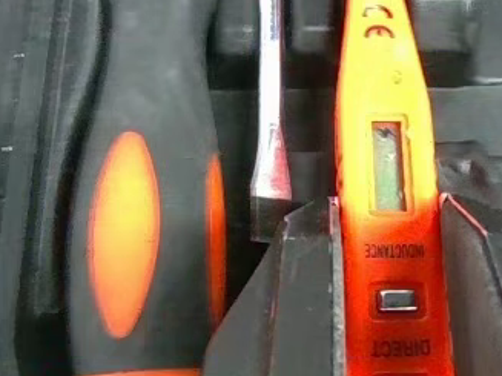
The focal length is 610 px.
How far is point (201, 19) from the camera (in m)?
0.12
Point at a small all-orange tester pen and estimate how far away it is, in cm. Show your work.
Location: (383, 169)
Edge pixels: (336, 153), (432, 149)
Size in pixels = √((432 − 336)² + (153 − 149)²) = 96 px
Physical size ≈ 1.6 cm
Depth = focal length × physical size / size in pixels = 610 × 1.6 / 96 = 10.2 cm
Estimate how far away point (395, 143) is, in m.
0.10
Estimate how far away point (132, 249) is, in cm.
9.5
